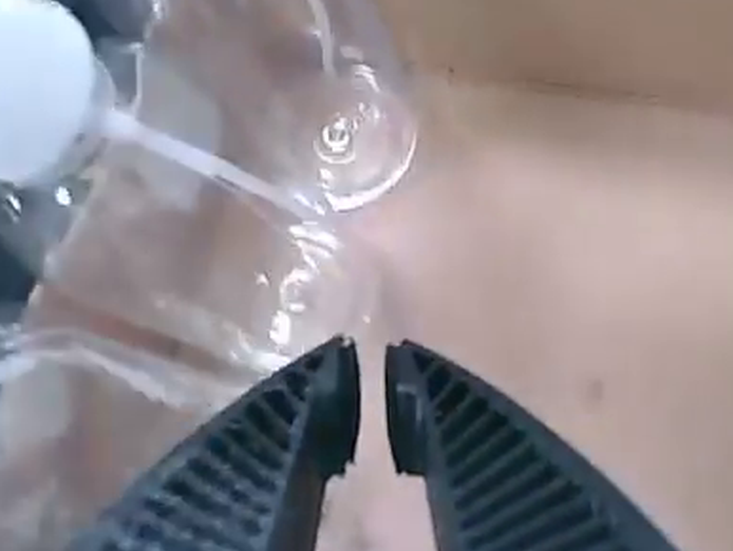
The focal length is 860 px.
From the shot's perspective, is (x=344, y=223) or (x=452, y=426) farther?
(x=344, y=223)

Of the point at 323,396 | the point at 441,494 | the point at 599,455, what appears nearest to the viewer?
the point at 441,494

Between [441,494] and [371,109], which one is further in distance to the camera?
[371,109]

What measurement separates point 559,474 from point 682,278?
9.6cm

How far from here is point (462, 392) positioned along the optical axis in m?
0.119

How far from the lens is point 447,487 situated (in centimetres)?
10.2

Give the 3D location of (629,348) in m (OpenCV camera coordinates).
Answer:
(0.056, 0.016, 0.181)

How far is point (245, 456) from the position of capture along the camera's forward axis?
0.107m

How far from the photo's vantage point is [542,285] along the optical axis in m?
0.189

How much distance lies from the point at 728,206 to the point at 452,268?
0.062 meters

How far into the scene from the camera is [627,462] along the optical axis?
0.578 ft

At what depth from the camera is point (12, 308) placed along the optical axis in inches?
8.66

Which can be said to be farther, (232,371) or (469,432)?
(232,371)

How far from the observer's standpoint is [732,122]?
0.188 metres

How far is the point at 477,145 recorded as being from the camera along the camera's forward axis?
0.201 meters

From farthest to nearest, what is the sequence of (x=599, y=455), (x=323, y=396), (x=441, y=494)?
1. (x=599, y=455)
2. (x=323, y=396)
3. (x=441, y=494)

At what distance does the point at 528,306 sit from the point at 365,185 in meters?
0.048

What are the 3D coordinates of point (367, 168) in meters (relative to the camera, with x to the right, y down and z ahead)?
(0.000, -0.025, 0.203)

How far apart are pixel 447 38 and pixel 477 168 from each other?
0.030m

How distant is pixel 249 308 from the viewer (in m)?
0.202

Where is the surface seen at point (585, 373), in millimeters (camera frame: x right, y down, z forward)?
(47, 21, 182)
